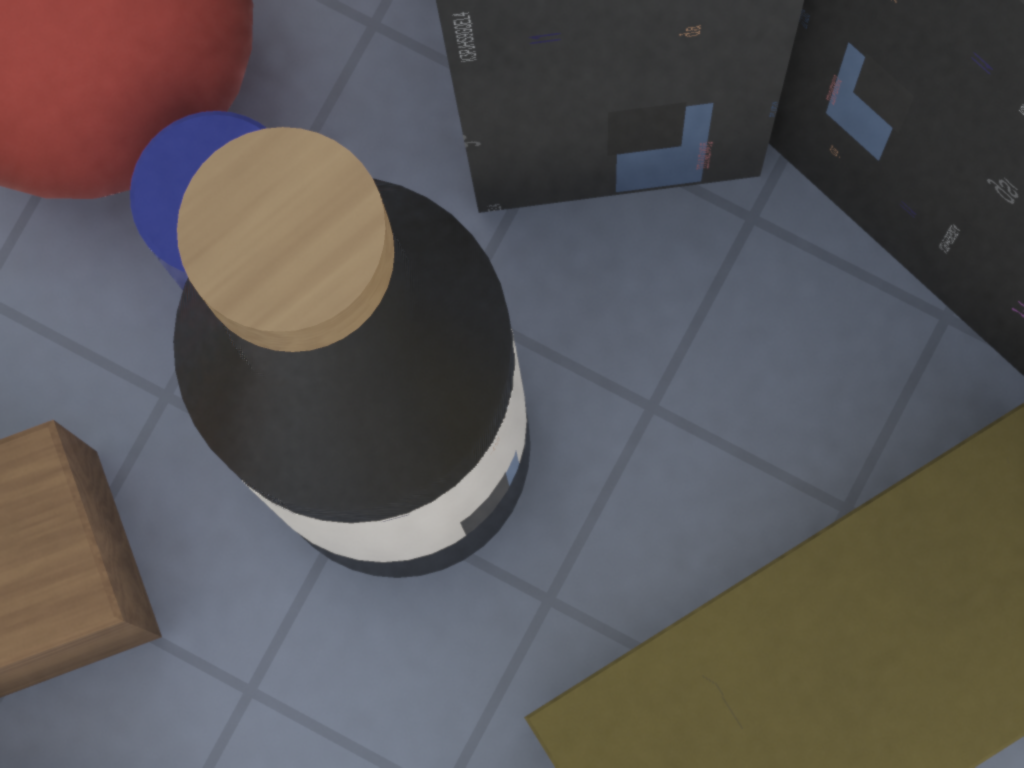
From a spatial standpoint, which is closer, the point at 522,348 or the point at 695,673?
the point at 695,673

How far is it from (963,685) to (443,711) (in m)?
0.118

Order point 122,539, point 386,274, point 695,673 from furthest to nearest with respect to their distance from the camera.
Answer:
point 122,539
point 695,673
point 386,274

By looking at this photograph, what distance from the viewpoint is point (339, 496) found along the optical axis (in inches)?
18.67

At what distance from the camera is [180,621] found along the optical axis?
615 mm

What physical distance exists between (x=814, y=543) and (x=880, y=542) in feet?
0.045

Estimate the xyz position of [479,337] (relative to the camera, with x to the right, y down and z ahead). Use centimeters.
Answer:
(-0.6, -0.8, 46.9)

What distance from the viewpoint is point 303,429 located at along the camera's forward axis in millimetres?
453

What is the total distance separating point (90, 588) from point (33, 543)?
15 millimetres

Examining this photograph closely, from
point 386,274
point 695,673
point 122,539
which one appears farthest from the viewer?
point 122,539

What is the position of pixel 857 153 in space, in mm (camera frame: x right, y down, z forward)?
(73, -49, 575)

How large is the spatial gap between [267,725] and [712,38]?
0.197m

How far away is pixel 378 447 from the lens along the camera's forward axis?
18.14 inches

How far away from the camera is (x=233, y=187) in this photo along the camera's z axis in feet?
1.288

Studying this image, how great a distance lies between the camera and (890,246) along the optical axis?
2.021 ft

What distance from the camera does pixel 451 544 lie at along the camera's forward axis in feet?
1.891

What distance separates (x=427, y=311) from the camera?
1.470 ft

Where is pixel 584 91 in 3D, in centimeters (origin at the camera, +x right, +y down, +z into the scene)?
(1.4, -5.7, 53.4)

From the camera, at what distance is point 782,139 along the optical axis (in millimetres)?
614

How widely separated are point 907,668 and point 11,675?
19.0 centimetres

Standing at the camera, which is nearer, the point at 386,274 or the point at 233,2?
the point at 386,274

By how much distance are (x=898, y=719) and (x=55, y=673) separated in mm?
186
